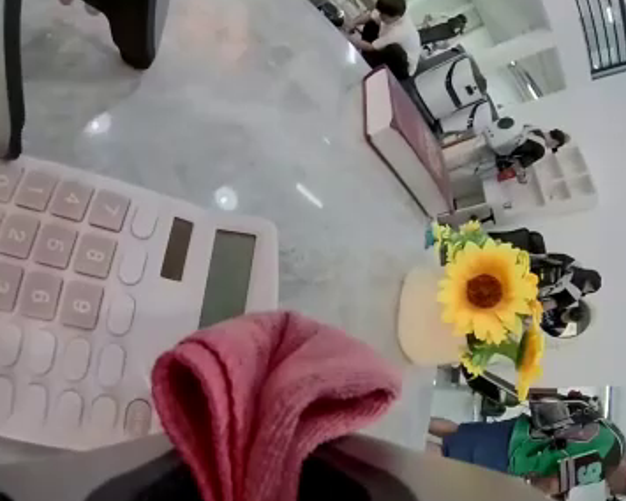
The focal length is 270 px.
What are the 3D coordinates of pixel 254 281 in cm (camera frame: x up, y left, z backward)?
(-1.4, 2.7, -12.3)

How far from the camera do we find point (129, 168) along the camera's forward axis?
128mm

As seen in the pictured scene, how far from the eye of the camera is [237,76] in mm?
212

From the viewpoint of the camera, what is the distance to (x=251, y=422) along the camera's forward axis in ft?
0.215

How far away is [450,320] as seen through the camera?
250 millimetres

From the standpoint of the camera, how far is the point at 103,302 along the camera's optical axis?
0.283 ft

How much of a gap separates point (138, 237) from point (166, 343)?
0.050 m

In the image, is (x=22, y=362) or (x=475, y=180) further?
(x=475, y=180)

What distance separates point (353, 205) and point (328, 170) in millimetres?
48

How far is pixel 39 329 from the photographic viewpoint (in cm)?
6.7

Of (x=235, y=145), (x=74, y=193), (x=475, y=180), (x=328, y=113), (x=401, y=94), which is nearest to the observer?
(x=74, y=193)

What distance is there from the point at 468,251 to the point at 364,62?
405mm

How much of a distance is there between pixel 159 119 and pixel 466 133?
4.194m

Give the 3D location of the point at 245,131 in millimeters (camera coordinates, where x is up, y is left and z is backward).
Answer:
(96, 50, -203)

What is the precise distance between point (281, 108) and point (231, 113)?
0.064 m

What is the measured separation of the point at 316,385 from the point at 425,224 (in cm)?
45.9

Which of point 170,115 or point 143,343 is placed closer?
point 143,343

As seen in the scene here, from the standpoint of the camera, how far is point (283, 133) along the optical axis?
0.237 m

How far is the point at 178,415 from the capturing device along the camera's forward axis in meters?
0.062

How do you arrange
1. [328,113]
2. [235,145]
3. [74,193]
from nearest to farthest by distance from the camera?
1. [74,193]
2. [235,145]
3. [328,113]

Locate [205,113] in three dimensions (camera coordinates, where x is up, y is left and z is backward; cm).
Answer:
(10.2, 7.4, -17.7)

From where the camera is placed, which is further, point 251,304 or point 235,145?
point 235,145

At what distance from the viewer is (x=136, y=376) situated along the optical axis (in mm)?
86
